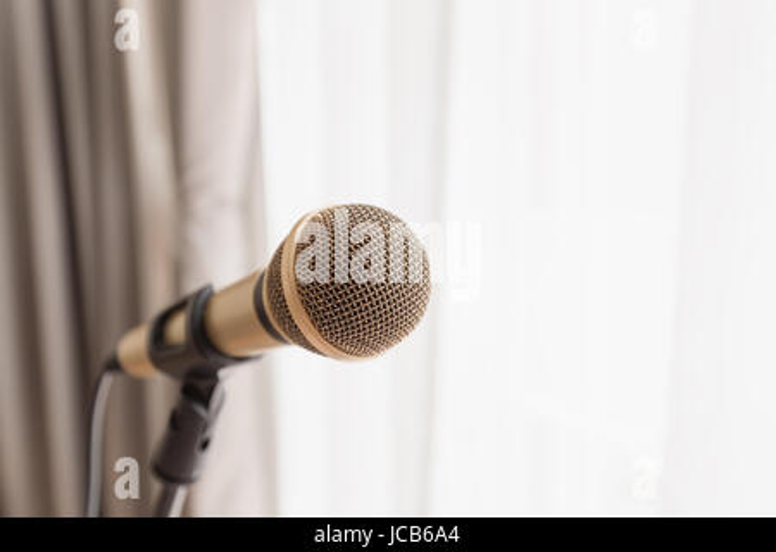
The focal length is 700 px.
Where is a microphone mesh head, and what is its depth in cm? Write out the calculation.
Pixel: (357, 282)
Edge pixels: (287, 335), (416, 237)
Apparent size = sqrt((416 - 287)^2 + (335 - 237)^2) = 162 px
Actual size: about 5.8 cm
Distance from the camera = focal length * actual size / apparent size = 700 * 5.8 / 162 = 25.1 cm
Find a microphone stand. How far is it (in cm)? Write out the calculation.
Pixel: (190, 401)
Edge pixels: (176, 516), (195, 292)
Apparent size = sqrt((195 - 176)^2 + (516 - 292)^2) = 225 px
Actual size: about 10.7 cm
Distance from the camera = focal length * actual size / apparent size = 700 * 10.7 / 225 = 33.3 cm
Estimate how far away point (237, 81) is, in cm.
45.2
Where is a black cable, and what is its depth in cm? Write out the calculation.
Pixel: (97, 437)
Edge pixels: (88, 516), (109, 359)
Apparent size = sqrt((109 - 88)^2 + (516 - 359)^2) = 158 px
Actual size: about 9.2 cm
Distance from the camera = focal length * actual size / apparent size = 700 * 9.2 / 158 = 40.8 cm
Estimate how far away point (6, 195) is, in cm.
46.6
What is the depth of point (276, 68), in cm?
48.2
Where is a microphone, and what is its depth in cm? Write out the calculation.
Pixel: (304, 297)
Edge pixels: (114, 356), (425, 256)
Apparent size = sqrt((425 - 114)^2 + (356 - 256)^2) = 327 px
Actual size: about 11.8 cm
Distance from the camera = focal length * actual size / apparent size = 700 * 11.8 / 327 = 25.3 cm
